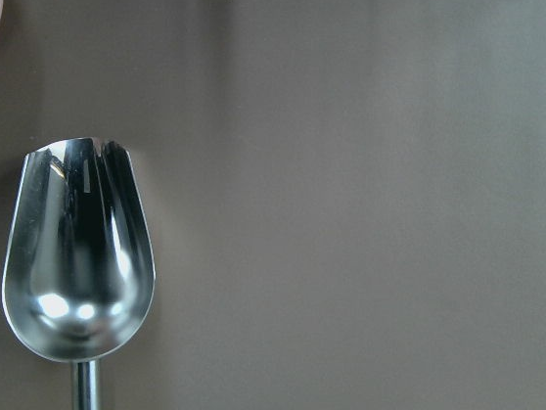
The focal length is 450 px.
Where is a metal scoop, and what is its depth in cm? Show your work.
Position in the image: (78, 281)
Edges: (66, 361), (99, 140)
Span in the image = √((99 - 66)² + (361 - 140)²) = 223 px
Real span ≈ 14.8 cm
Depth = focal length · real span / span in the image = 450 · 14.8 / 223 = 29.9 cm
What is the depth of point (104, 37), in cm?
32.7
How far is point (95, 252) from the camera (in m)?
0.31
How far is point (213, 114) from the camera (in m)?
0.33
